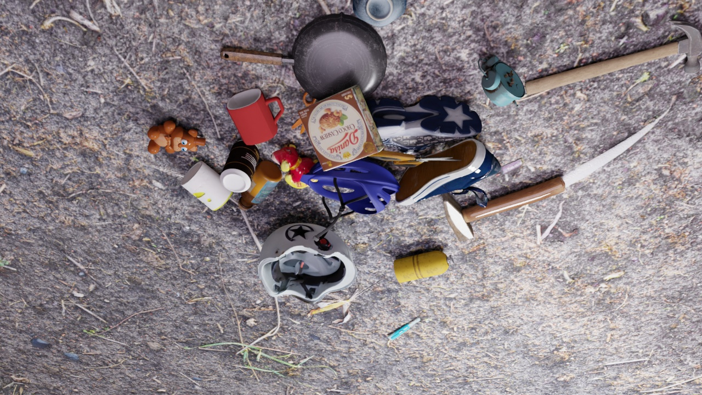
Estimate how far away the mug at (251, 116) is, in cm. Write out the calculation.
Edge pixels: (244, 90), (269, 140)
Physical size ≈ 12.4 cm
Size in pixels = √((269 − 244)² + (140 − 90)²) = 56 px
Focal length ≈ 500 px
Distance = focal length × physical size ÷ size in pixels = 500 × 12.4 ÷ 56 = 110.7 cm
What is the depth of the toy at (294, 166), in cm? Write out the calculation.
Edge pixels: (273, 151), (306, 187)
Physical size ≈ 11.8 cm
Size in pixels = √((306 − 273)² + (187 − 151)²) = 49 px
Distance = focal length × physical size ÷ size in pixels = 500 × 11.8 ÷ 49 = 120.4 cm
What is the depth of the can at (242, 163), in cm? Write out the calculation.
Edge pixels: (249, 145), (232, 191)
Physical size ≈ 11.9 cm
Size in pixels = √((249 − 232)² + (191 − 145)²) = 49 px
Distance = focal length × physical size ÷ size in pixels = 500 × 11.9 ÷ 49 = 121.4 cm
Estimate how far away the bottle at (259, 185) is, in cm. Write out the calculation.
Edge pixels: (273, 162), (246, 209)
Physical size ≈ 14.0 cm
Size in pixels = √((273 − 246)² + (209 − 162)²) = 54 px
Distance = focal length × physical size ÷ size in pixels = 500 × 14.0 ÷ 54 = 129.6 cm
